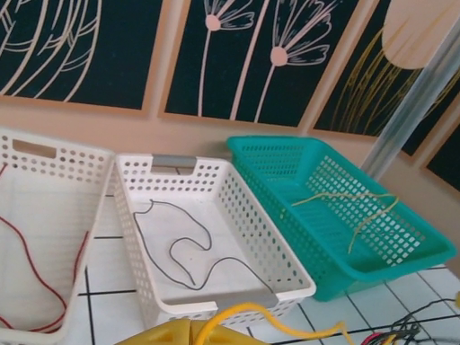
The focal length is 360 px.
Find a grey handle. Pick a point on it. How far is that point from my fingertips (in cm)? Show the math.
Where the fingertips would meet: pixel (188, 338), depth: about 9.4 cm
Grey handle: pixel (168, 161), depth: about 58.9 cm
Forward = object depth - fingertip depth = 58.9 - 9.4 = 49.5 cm
Right of the fingertips: about -2.6 cm
Down from the fingertips: about -11.3 cm
Total distance = sqrt(forward^2 + right^2 + down^2) = sqrt(49.5^2 + (-2.6)^2 + (-11.3)^2) = 50.8 cm
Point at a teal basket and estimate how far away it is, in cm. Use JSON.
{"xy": [286, 170], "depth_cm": 77.1}
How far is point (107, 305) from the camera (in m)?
0.441
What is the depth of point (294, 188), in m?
0.778
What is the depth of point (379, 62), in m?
0.723
